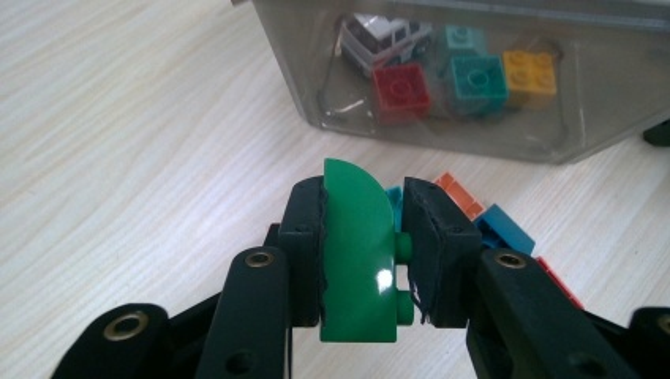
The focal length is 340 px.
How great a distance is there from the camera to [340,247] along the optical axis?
0.09 meters

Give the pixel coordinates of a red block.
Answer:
(402, 89)

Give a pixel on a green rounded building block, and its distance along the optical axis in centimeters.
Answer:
(357, 253), 9.2 centimeters

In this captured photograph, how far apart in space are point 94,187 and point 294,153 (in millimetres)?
137

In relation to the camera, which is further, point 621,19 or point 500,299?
point 621,19

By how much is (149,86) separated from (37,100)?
0.280 ft

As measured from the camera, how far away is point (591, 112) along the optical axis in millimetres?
162

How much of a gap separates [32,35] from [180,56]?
0.430ft

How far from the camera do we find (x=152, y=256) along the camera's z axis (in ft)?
0.69

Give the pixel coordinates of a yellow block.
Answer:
(531,70)

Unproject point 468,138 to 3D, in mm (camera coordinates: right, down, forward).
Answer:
(88, -34, 227)

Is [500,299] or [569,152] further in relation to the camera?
[569,152]

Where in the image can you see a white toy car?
(383, 41)

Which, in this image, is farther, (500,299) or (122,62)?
(122,62)

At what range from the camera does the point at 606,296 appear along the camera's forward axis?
0.638 feet

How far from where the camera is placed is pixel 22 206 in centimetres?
22.6

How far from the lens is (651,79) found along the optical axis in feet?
0.44

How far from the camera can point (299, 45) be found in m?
0.15

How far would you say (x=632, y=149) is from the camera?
0.23m

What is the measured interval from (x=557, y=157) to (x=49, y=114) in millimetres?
353

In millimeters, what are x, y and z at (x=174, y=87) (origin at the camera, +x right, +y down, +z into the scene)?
(-120, -77, 256)
